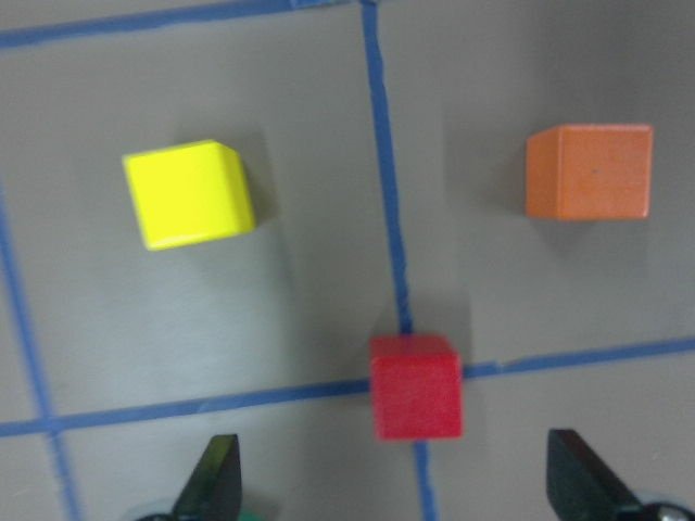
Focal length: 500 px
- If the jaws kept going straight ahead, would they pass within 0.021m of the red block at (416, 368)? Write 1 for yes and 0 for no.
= 0
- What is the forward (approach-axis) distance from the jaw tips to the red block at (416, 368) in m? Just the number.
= 0.13
